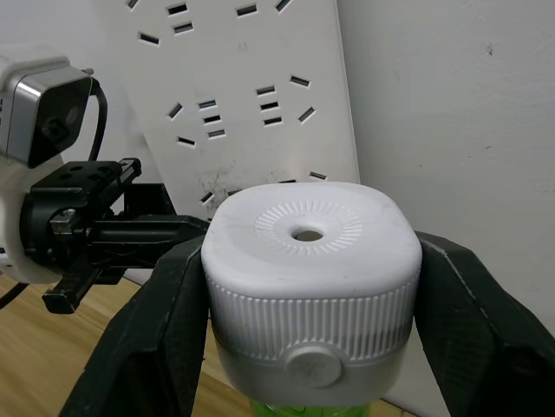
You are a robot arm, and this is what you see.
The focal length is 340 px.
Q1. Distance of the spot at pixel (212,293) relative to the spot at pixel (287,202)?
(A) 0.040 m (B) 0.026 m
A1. A

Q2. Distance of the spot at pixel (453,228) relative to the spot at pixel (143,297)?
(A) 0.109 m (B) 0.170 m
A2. B

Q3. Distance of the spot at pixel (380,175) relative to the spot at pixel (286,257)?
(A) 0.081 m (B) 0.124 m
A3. B

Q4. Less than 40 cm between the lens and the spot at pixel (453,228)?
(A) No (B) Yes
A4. B

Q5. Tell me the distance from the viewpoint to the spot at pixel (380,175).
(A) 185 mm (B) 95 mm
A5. A

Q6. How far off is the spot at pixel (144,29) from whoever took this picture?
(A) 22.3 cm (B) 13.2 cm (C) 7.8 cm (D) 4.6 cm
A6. B

